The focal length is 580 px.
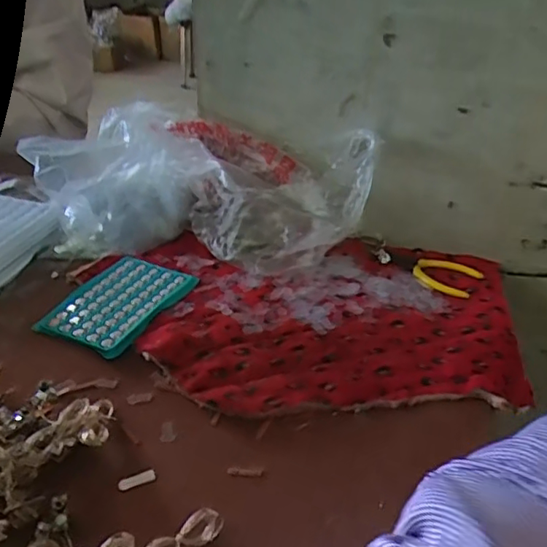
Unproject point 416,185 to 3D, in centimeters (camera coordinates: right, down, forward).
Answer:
(15.0, -9.3, 61.2)

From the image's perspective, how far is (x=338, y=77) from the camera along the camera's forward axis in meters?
0.579

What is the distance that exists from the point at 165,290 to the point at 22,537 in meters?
0.262

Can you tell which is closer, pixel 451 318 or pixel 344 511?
pixel 344 511

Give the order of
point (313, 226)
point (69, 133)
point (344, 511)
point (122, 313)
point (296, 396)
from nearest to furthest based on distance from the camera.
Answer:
point (344, 511), point (296, 396), point (122, 313), point (313, 226), point (69, 133)

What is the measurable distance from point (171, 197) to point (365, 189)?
21.1cm

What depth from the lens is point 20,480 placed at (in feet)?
1.237

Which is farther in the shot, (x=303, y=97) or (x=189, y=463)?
(x=303, y=97)

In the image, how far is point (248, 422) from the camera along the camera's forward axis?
425 mm

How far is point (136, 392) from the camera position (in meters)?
0.456

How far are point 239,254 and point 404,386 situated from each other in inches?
8.71

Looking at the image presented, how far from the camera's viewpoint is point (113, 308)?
0.531 meters

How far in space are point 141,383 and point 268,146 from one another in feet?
0.936

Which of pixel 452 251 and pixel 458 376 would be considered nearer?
pixel 458 376

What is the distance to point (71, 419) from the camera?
40.7 centimetres

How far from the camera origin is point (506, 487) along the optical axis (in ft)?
0.896

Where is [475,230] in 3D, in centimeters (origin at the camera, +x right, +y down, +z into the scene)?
(21.3, -4.6, 61.3)

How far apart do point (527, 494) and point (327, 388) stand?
0.195m

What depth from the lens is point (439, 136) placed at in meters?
0.577

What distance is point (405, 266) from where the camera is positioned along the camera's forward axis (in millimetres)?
599

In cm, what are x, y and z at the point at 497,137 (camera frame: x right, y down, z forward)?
(21.9, -13.3, 56.6)

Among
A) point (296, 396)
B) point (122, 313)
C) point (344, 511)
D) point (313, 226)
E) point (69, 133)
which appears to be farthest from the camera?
point (69, 133)

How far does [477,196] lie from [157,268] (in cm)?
33.5
